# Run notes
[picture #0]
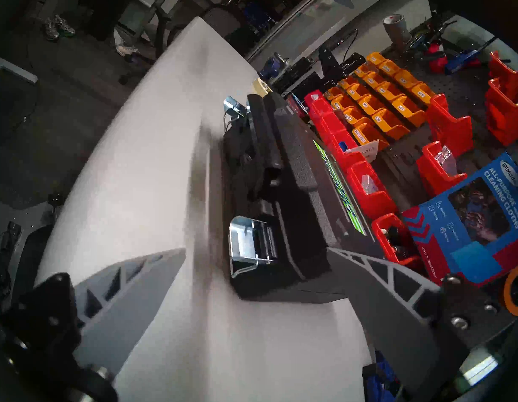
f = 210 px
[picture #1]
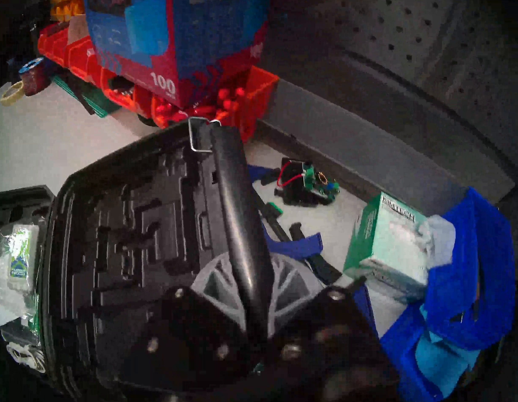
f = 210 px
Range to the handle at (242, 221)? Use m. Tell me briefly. I'd say 0.112 m.
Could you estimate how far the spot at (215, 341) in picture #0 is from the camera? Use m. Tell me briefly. About 0.156 m from the camera.
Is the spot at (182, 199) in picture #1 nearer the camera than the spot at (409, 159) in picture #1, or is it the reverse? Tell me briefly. The spot at (182, 199) in picture #1.
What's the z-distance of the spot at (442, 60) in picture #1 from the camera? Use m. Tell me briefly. 0.185 m, roughly.
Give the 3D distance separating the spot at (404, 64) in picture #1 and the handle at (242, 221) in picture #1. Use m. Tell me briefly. Straight line: 0.284 m.
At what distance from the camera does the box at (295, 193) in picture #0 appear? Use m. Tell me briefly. Close to 0.173 m.
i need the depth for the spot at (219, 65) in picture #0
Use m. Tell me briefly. Approximately 0.522 m.
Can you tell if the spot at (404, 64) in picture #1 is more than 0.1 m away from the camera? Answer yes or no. Yes.
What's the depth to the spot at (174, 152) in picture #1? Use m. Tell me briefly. About 0.174 m from the camera.
